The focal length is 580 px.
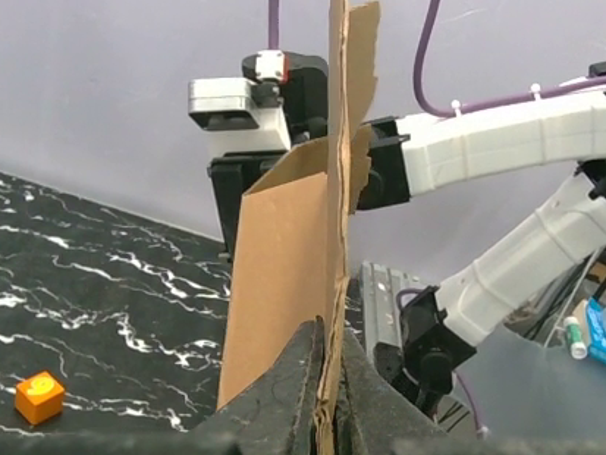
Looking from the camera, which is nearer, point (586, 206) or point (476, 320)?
point (586, 206)

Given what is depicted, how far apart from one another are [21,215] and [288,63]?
46.7 cm

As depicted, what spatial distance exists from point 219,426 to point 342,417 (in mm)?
18

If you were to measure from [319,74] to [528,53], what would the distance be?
1.313 feet

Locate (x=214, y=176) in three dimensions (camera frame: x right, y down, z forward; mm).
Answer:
(-62, -35, 413)

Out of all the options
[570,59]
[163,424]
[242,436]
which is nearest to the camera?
[242,436]

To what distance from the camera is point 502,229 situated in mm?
873

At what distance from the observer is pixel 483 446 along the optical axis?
0.104 ft

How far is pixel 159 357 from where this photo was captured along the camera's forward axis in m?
0.617

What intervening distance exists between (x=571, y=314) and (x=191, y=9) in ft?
2.547

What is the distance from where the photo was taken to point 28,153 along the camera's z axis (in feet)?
2.810

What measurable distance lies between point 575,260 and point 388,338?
0.321 meters

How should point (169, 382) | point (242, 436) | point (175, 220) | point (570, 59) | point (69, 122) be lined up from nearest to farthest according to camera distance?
point (242, 436), point (169, 382), point (570, 59), point (69, 122), point (175, 220)

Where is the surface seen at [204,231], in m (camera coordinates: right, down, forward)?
(-0.149, 0.007, 0.891)

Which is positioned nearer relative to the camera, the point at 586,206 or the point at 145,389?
the point at 586,206

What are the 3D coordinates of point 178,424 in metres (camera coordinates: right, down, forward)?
(-0.121, 0.191, 0.551)

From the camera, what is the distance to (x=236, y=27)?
751 mm

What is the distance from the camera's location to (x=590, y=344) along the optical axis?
0.892 metres

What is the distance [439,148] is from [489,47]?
0.343 metres

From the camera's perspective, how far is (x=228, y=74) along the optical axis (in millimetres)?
779

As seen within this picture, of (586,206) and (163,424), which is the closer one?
(586,206)

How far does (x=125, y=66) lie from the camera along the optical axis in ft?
2.578

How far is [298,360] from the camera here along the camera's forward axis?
11.2 centimetres
